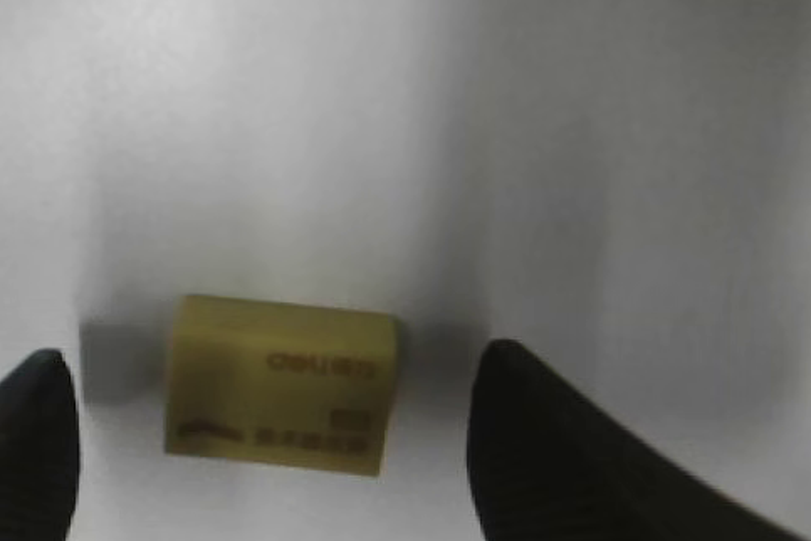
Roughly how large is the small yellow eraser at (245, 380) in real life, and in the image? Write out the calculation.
Real span ≈ 3.2 cm
Edges: (164, 371), (393, 397)
Apparent span = √((393 − 164)² + (397 − 371)²) = 230 px
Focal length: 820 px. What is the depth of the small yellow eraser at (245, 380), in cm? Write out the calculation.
Distance = focal length × real span / apparent span = 820 × 3.2 / 230 = 11.4 cm
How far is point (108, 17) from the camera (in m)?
0.104
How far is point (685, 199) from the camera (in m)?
0.109
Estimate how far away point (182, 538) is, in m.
0.134
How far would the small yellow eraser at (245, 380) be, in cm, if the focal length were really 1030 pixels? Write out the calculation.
Distance = focal length × real span / apparent span = 1030 × 3.2 / 230 = 14.3 cm
